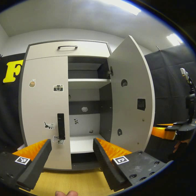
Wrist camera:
[request] From this vantage point, how far off is the grey shoe cabinet at (67, 50), in inches?
[reply] 16.5 inches.
[request] How far is the black vertical handle at (60, 126) from me, looking through this camera, in inches?
[reply] 13.5 inches.
[request] Give me the depth of the point at (79, 71). Give it in inches.
[reply] 28.8 inches.
[request] Say which is more distant from the camera: the point at (32, 118) or the point at (1, 122).
[reply] The point at (1, 122).
[request] How far does the camera sit from the point at (127, 129), in inches?
[reply] 12.7 inches.
